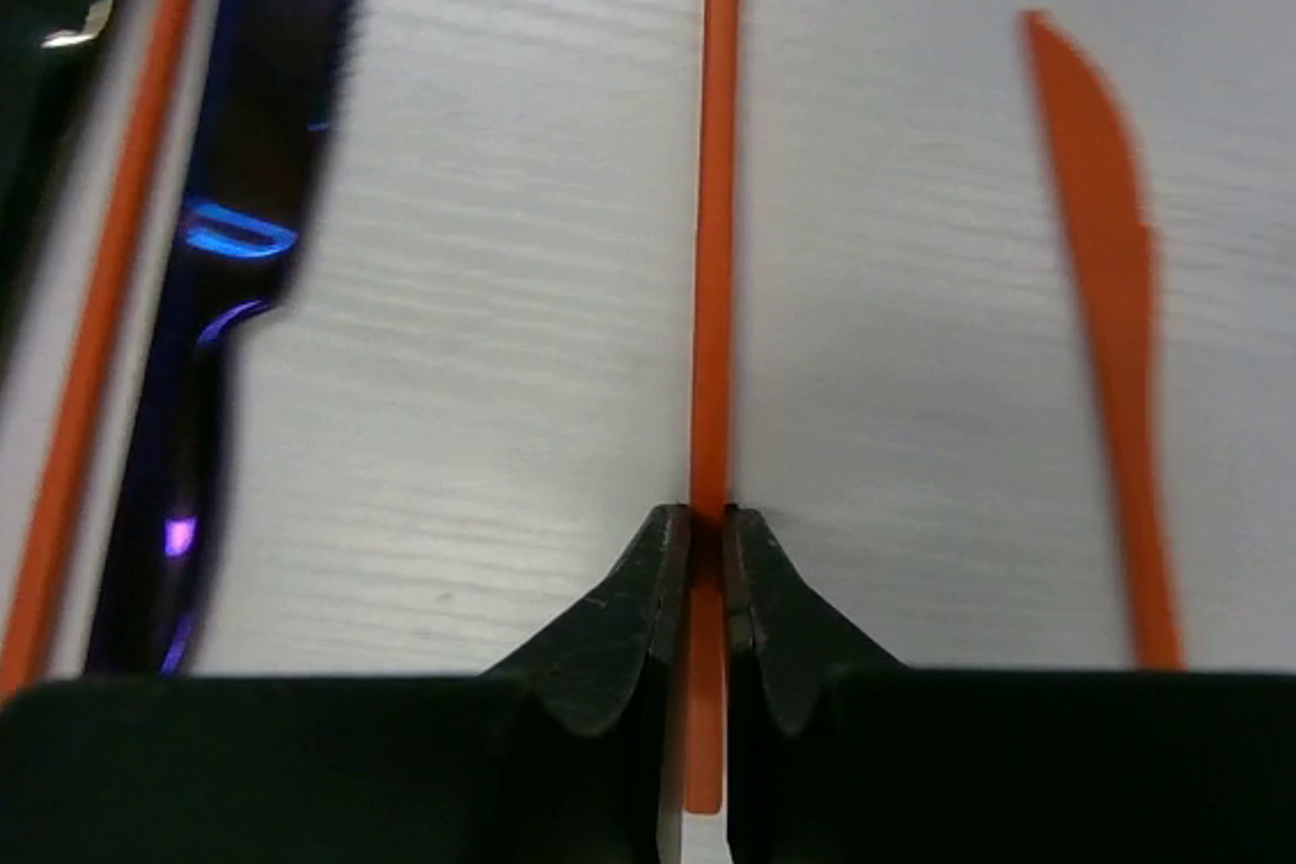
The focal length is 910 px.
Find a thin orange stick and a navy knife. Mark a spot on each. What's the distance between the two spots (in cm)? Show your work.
Thin orange stick: pixel (53, 521), depth ≈ 15.2 cm
Navy knife: pixel (262, 131), depth ≈ 13.7 cm
Difference across the image ≈ 7.5 cm
Depth difference = 15.2 − 13.7 = 1.5 cm
Straight-line distance = √(difference across the image² + depth difference²) = √(7.5² + 1.5²) = 7.6 cm
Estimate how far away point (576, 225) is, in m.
0.142
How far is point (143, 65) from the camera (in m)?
0.136
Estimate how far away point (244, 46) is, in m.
0.134
